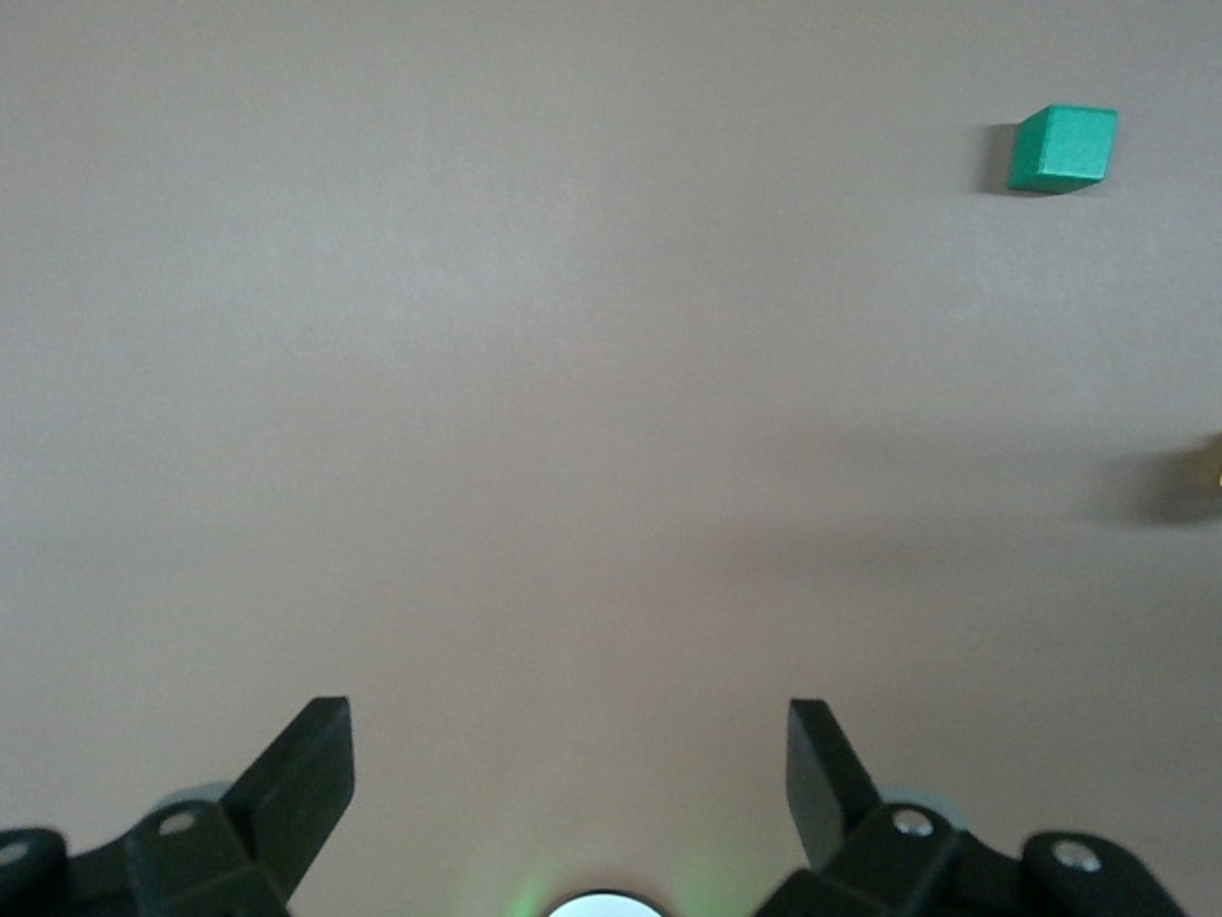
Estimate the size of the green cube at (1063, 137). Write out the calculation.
Real size ≈ 6.0 cm
Edges: (1058, 191), (1066, 106)
Size in the image = sqrt((1066 - 1058)^2 + (191 - 106)^2) = 85 px
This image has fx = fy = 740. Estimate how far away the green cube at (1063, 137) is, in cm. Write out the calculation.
Distance = focal length * real size / size in the image = 740 * 6.0 / 85 = 52.2 cm
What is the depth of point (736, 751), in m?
0.685
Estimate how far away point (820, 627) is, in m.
0.661
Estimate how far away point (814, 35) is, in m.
0.579
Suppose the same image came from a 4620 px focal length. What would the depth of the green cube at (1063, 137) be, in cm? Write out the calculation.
Distance = focal length * real size / size in the image = 4620 * 6.0 / 85 = 326.1 cm
